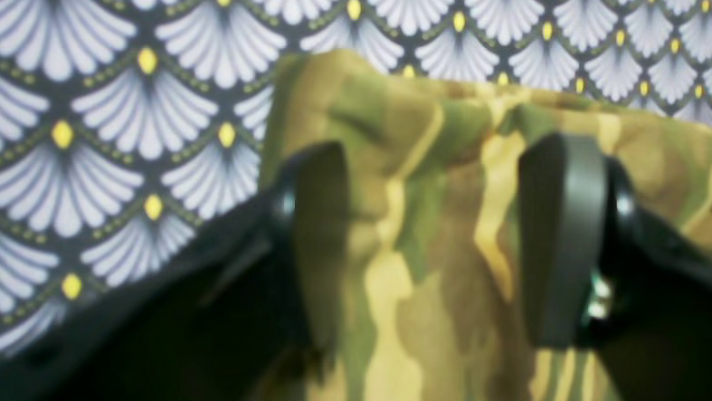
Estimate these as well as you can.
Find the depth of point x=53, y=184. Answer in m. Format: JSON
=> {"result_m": 0.140}
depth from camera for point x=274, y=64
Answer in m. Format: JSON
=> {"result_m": 0.153}
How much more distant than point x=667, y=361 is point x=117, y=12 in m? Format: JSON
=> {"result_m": 0.071}
